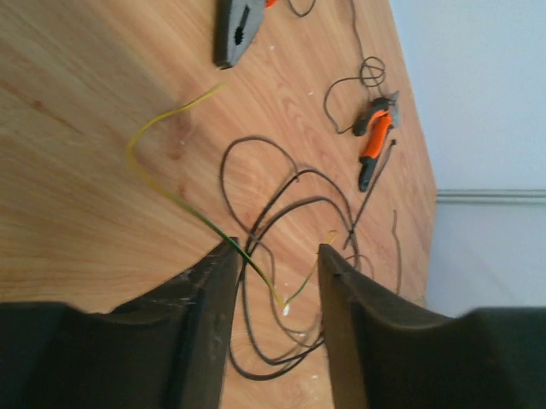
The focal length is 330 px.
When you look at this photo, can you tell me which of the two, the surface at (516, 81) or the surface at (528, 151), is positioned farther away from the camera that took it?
The surface at (528, 151)

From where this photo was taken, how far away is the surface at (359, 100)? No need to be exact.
Around 407 mm

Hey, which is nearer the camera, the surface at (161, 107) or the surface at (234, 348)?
The surface at (161, 107)

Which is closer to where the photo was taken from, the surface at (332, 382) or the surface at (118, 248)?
The surface at (332, 382)

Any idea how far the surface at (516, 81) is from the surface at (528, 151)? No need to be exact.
Around 222 mm

